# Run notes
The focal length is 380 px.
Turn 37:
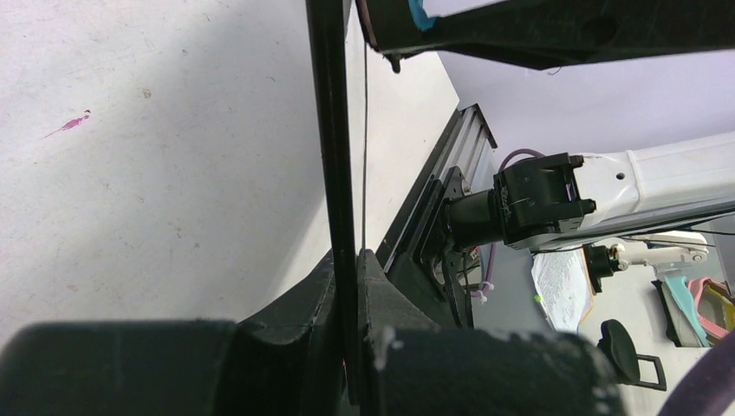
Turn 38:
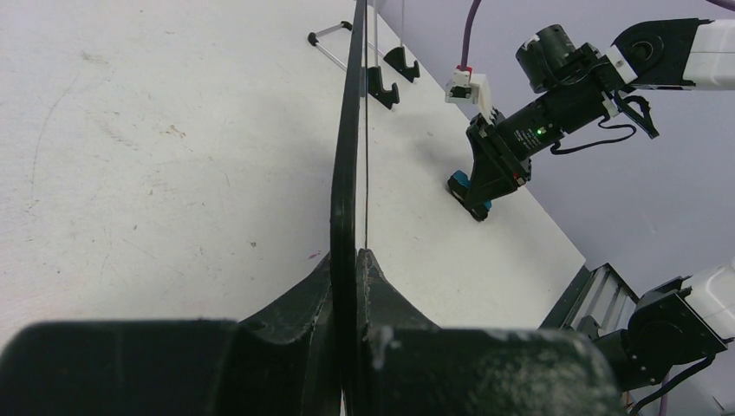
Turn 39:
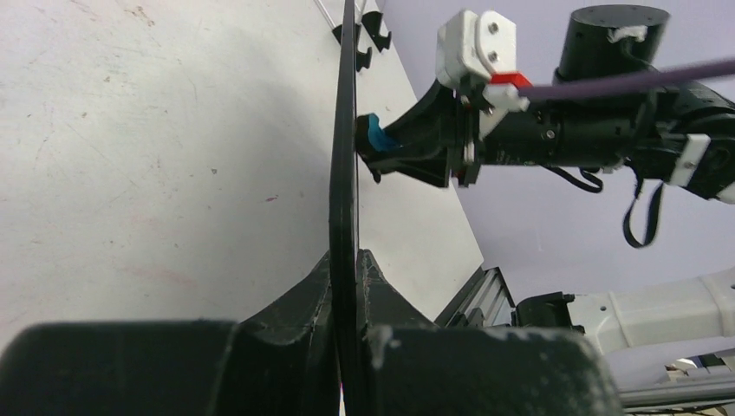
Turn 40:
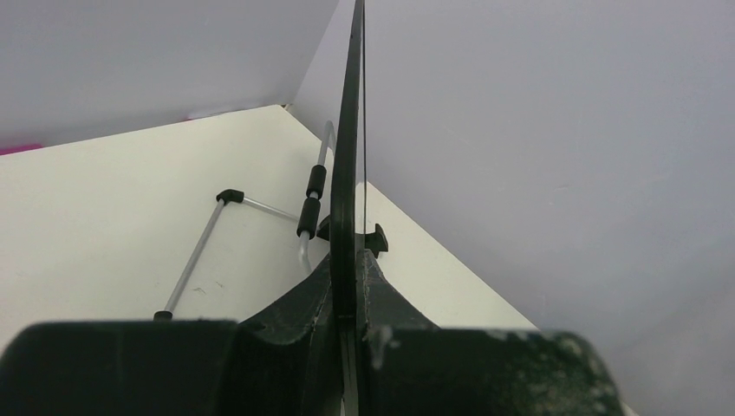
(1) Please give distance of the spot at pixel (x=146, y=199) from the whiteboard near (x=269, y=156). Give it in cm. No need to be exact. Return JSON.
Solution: {"answer_cm": 15}
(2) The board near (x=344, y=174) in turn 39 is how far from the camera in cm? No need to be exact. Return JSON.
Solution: {"answer_cm": 10}
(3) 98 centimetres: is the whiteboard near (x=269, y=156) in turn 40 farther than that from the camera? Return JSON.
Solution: {"answer": false}
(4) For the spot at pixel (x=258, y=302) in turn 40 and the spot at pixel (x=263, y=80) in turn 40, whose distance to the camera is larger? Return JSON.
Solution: {"answer": "spot at pixel (x=263, y=80) in turn 40"}
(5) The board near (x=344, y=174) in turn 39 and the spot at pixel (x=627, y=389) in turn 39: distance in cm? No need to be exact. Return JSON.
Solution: {"answer_cm": 86}
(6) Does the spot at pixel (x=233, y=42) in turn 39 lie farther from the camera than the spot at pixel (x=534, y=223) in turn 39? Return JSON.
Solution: {"answer": false}
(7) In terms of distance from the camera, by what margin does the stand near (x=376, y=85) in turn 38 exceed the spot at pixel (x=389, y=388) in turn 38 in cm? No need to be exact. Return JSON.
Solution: {"answer_cm": 54}
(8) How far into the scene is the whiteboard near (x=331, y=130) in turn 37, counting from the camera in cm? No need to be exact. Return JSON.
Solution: {"answer_cm": 7}
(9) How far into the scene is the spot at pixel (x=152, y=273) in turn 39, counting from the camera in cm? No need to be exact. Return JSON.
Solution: {"answer_cm": 22}
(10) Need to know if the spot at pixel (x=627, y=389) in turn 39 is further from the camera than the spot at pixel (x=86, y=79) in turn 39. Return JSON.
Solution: {"answer": true}
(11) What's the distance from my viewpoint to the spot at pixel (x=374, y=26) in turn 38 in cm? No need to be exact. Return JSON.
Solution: {"answer_cm": 77}
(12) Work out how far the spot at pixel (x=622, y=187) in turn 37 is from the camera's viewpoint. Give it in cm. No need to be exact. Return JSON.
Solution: {"answer_cm": 34}
